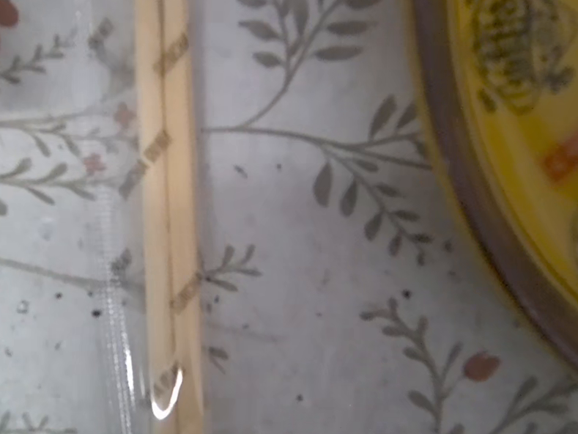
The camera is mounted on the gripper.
- the spot at <409, 2> range from camera (inches): 3.1
- d(the spot at <92, 133>, the spot at <409, 2>) (inches): 2.2
- est. distance the spot at <364, 228> to the spot at <370, 161> (inches): 0.5
- the spot at <92, 133> camera distance (inches): 3.4
